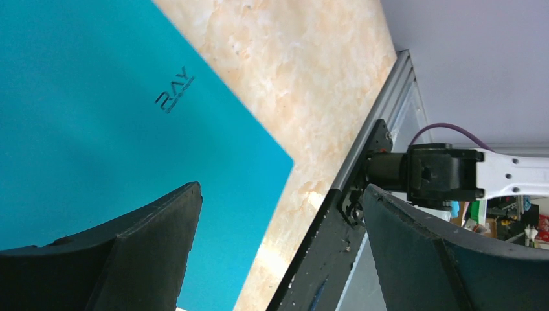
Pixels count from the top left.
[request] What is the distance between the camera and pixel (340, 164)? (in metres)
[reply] About 0.417 metres
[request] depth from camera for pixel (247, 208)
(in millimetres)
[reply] About 273 millimetres
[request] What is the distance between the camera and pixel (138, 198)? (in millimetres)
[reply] About 194 millimetres
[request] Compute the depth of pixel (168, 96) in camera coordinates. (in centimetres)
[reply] About 21.3 centimetres
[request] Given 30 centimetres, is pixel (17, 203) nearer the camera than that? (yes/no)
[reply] Yes
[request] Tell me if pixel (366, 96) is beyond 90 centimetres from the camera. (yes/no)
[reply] No
